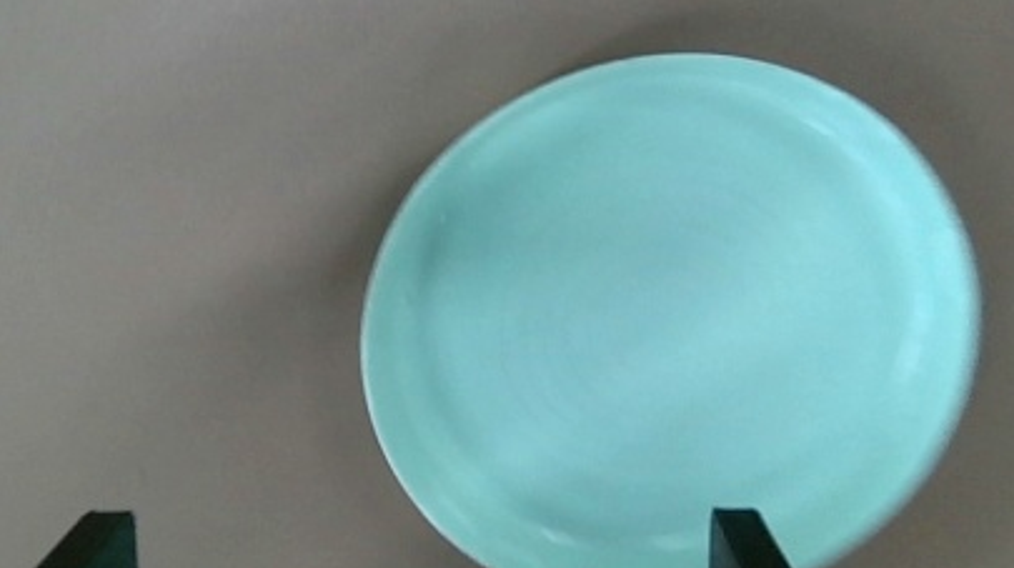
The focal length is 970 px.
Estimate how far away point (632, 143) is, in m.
0.28
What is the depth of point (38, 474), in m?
0.32
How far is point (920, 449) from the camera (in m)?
0.31
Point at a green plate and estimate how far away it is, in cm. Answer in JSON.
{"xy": [674, 291], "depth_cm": 30.0}
